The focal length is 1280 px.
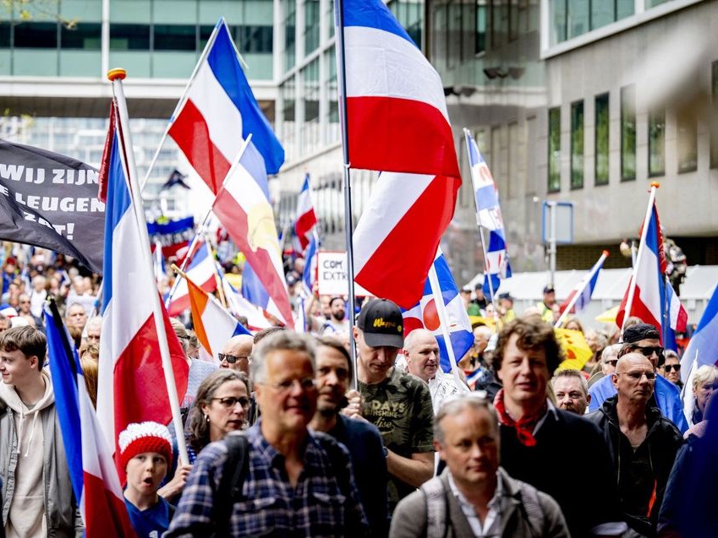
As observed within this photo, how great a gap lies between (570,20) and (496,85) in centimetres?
498

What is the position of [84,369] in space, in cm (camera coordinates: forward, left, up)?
(757, 163, -60)

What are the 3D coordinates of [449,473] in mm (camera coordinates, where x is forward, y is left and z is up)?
(4081, -288, -651)

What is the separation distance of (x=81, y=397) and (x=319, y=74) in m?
49.8

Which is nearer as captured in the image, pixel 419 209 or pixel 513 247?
pixel 419 209

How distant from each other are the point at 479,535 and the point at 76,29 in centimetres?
5298

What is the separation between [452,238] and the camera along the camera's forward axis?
39.5 m

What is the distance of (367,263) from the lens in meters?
7.86

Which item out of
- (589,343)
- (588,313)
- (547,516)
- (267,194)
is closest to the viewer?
(547,516)

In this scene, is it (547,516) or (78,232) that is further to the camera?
(78,232)

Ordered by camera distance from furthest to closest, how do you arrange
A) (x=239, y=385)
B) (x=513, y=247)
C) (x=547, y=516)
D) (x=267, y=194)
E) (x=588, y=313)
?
(x=513, y=247)
(x=588, y=313)
(x=267, y=194)
(x=239, y=385)
(x=547, y=516)

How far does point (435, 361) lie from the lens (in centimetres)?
733

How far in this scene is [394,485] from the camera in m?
5.76

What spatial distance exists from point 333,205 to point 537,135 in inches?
829

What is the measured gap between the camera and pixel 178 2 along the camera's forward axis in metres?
55.2

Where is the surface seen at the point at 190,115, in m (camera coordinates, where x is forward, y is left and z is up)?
(11.54, 1.52, 1.39)

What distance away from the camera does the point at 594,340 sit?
13.9m

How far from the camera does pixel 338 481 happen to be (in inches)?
159

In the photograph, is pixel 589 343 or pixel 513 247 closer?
pixel 589 343

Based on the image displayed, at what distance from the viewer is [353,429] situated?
477 cm

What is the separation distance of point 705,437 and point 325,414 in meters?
2.48

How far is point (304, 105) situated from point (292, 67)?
2593 mm

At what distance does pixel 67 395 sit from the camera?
591cm
